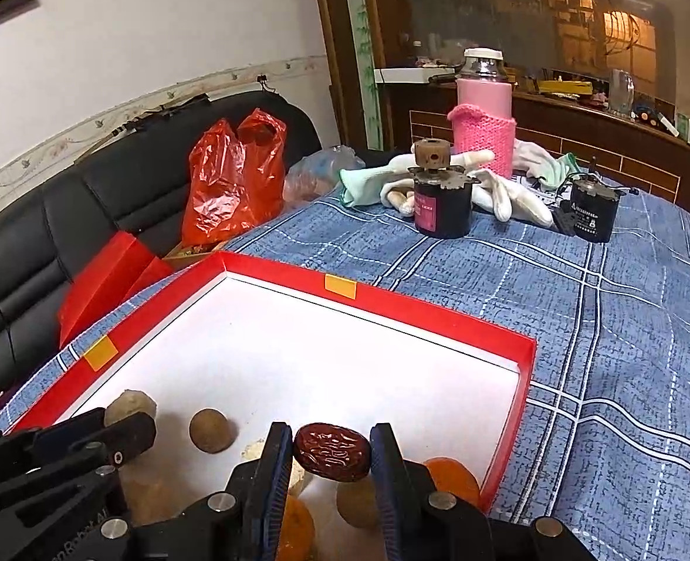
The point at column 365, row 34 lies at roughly 133 centimetres from the camera.
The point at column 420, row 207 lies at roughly 34 centimetres from the camera.
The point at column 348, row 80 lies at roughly 147 centimetres from the camera.
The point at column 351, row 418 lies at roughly 18 centimetres from the camera.
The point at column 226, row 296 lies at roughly 29 centimetres from the camera.
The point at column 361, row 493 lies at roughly 13 centimetres from the camera.
